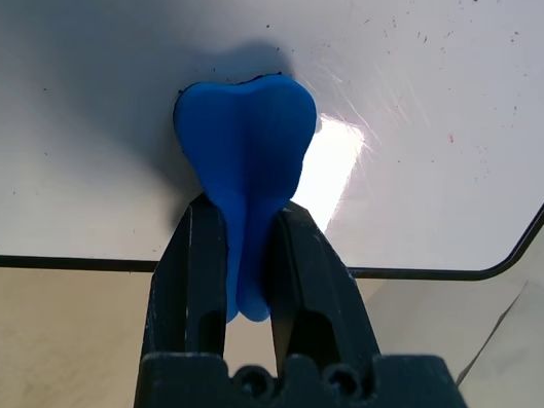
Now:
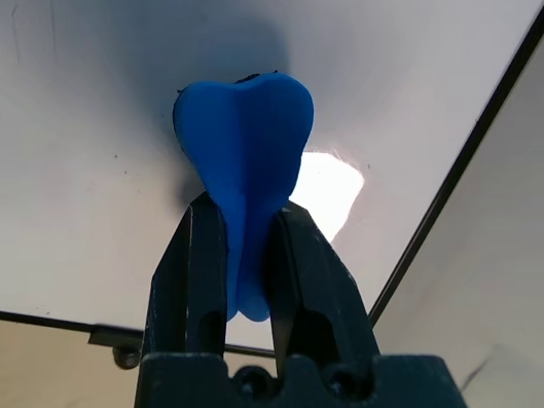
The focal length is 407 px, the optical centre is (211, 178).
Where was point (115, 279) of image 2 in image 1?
hidden
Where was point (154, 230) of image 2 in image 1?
hidden
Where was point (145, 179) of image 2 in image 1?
hidden
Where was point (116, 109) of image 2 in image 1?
[256, 39]
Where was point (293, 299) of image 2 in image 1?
on the gripper
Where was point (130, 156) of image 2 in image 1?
hidden
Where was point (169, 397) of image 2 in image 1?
on the gripper
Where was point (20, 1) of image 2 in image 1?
out of view
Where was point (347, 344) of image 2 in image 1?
on the gripper
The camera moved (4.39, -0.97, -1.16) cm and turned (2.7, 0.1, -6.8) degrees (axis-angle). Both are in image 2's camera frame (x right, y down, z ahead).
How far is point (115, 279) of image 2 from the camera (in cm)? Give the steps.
Same point in image 1: hidden, so can't triangulate
Depth ≈ 15.2 cm
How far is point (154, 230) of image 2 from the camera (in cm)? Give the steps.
Same point in image 1: hidden, so can't triangulate
Depth ≈ 14.1 cm
